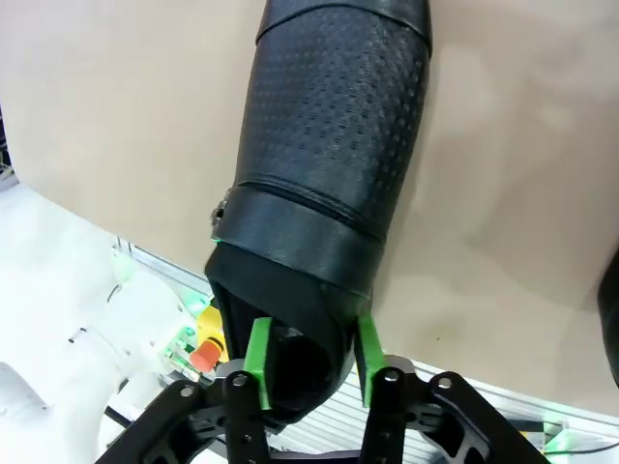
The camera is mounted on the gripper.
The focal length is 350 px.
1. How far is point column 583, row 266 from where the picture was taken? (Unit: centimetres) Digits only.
15.8
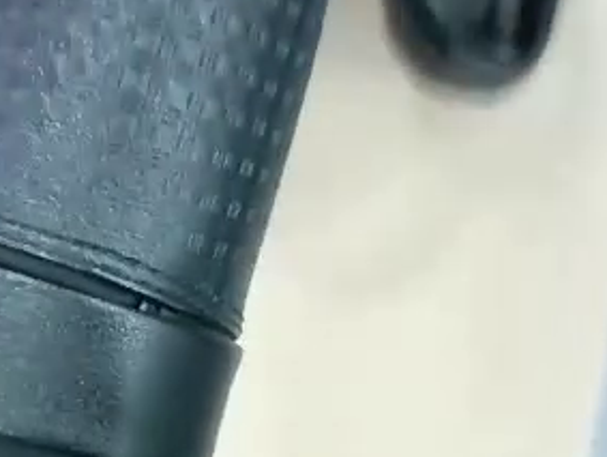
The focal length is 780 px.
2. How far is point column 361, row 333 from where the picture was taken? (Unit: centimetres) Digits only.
39.9
